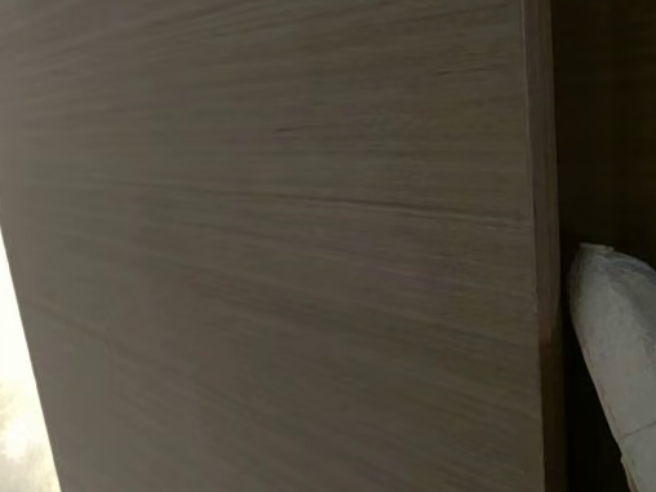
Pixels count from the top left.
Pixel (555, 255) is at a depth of 11.8 centimetres.
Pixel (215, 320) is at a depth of 17.7 centimetres.
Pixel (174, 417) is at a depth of 19.9 centimetres.
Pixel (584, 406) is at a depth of 12.5 centimetres.
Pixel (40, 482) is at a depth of 51.4 centimetres.
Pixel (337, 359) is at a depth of 14.8 centimetres.
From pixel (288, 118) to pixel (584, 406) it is 6.6 centimetres.
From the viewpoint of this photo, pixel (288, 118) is 14.6 centimetres away.
